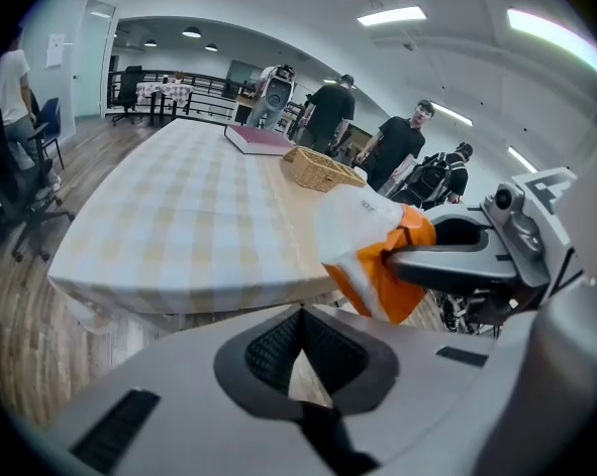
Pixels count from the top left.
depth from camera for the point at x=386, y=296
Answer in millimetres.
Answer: 130 millimetres
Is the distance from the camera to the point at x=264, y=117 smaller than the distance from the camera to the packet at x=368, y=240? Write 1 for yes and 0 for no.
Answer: 0
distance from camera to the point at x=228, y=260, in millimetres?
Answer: 248 millimetres
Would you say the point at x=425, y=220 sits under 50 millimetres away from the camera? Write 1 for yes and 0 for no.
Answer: 0
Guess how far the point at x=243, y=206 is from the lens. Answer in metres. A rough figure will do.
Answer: 0.35 metres
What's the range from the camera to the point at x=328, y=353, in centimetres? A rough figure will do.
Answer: 8 centimetres
